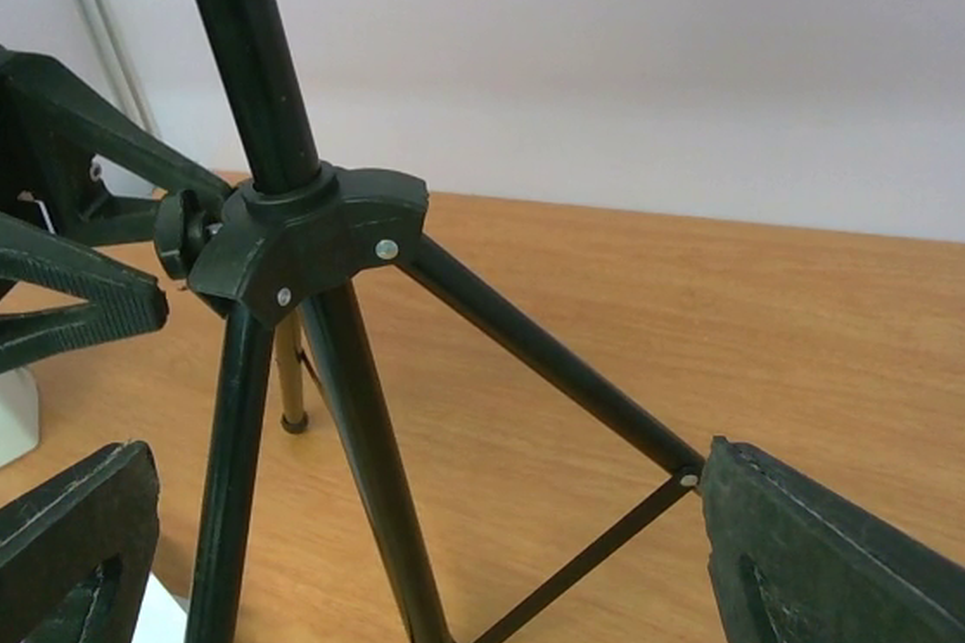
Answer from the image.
Q: how far ahead of the gripper tips is the tripod leg at [334, 322] along its axis
In mm, please. Answer in JSON.
A: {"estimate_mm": 92}
Q: In the left-right direction, how far is the tripod leg at [334, 322] from the fingers? In mm, please. Answer in JSON. Use signs: + is right.
A: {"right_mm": -27}
